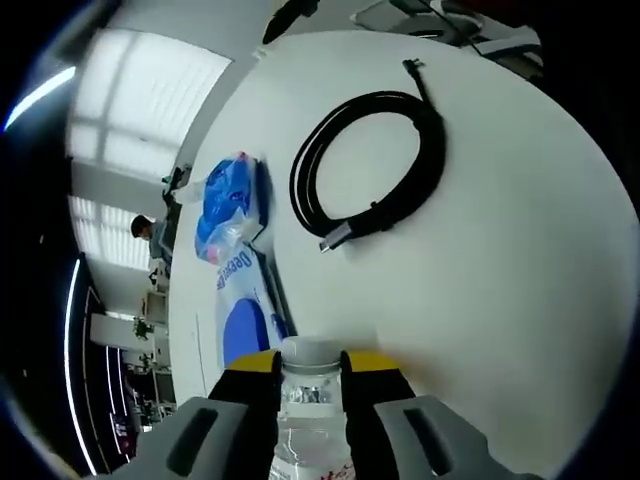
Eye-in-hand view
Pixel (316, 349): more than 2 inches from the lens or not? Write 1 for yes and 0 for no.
1
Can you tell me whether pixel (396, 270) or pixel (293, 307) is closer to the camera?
pixel (396, 270)
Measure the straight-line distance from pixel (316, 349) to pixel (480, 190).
around 4.7 inches
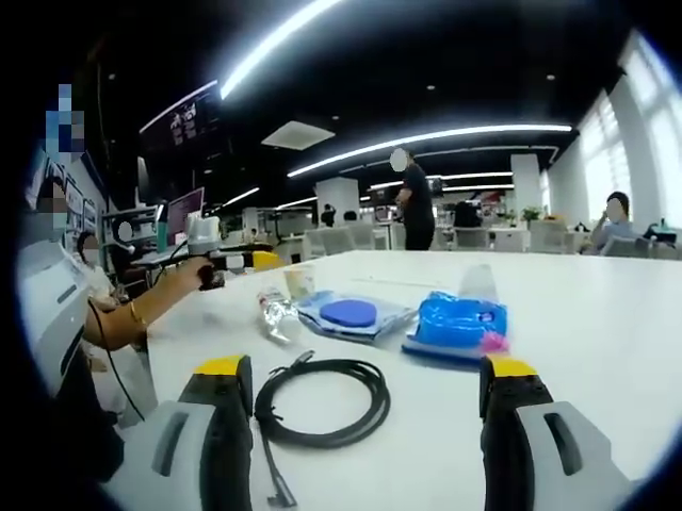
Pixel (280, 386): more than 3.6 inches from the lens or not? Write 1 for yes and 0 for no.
1
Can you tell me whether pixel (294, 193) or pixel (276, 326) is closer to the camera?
pixel (276, 326)
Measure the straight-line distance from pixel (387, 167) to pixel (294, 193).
around 92.7 inches
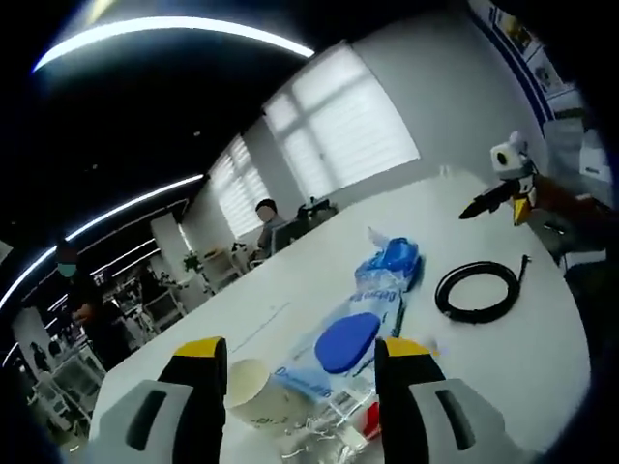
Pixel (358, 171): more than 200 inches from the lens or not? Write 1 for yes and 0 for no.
0
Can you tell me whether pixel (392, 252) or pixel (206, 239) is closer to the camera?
pixel (392, 252)
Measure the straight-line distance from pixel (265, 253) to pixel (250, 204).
around 70.8 inches
